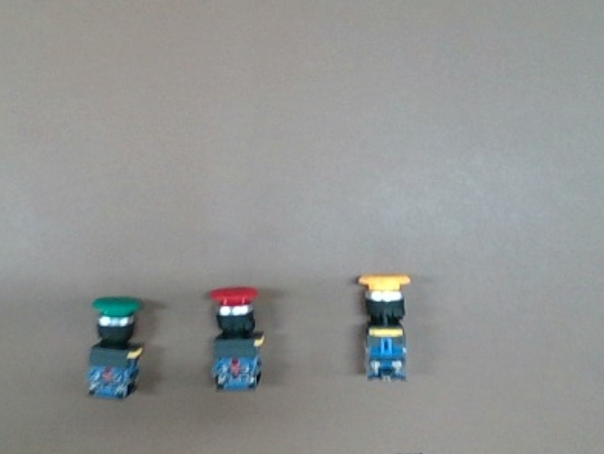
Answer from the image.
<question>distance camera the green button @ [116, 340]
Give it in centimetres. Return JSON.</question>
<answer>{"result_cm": 46.2}</answer>
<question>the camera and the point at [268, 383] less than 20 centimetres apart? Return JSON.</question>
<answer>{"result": false}</answer>
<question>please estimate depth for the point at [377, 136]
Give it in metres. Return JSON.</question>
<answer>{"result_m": 0.476}</answer>
